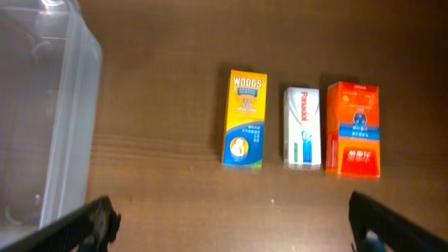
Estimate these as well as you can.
Prompt: Should a planner that only sees the right half of the picture be able to grasp the white Panadol box at (301, 99)?
Response: yes

Prompt: If the camera rolled a half turn around its lens axis, which side of the image would the white Panadol box at (301, 99) be on, left or right?
Response: left

Prompt: Want the orange box at (352, 97) farther from the image centre? Push it from which side, right or left?
Response: left

Prompt: Which side of the orange box at (352, 97) do I nudge, right or left, so it ends up closer to the middle of the image?
Response: right

